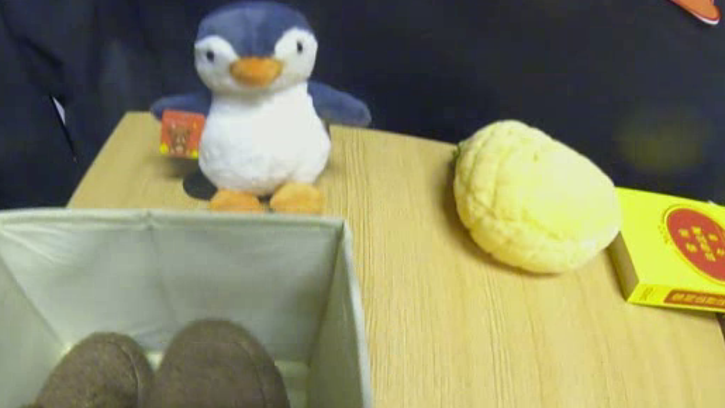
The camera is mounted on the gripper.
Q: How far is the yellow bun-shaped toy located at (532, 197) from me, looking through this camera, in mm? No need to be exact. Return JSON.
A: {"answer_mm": 392}
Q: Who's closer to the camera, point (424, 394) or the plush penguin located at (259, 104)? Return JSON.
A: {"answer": "point (424, 394)"}
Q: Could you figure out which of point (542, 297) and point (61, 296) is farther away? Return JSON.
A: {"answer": "point (542, 297)"}
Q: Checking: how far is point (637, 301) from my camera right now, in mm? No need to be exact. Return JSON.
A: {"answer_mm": 461}
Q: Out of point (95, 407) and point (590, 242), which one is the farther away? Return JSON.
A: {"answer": "point (590, 242)"}
